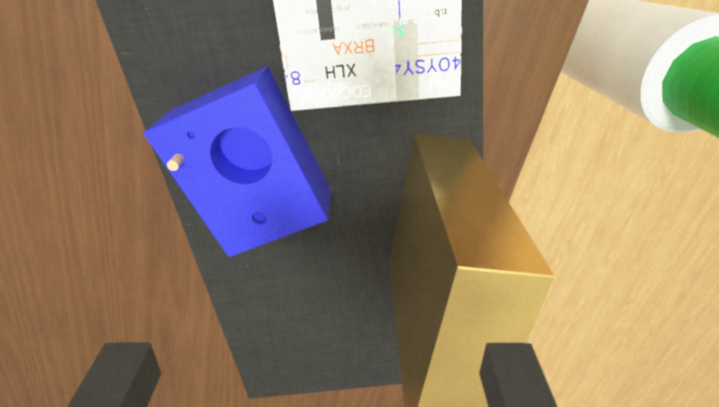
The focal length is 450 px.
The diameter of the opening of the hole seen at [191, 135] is 6 millimeters.
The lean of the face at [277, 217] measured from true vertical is 90°.
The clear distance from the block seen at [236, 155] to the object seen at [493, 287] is 65 millimeters.
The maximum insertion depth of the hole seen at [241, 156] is 27 millimeters.
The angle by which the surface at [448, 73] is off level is 0°.
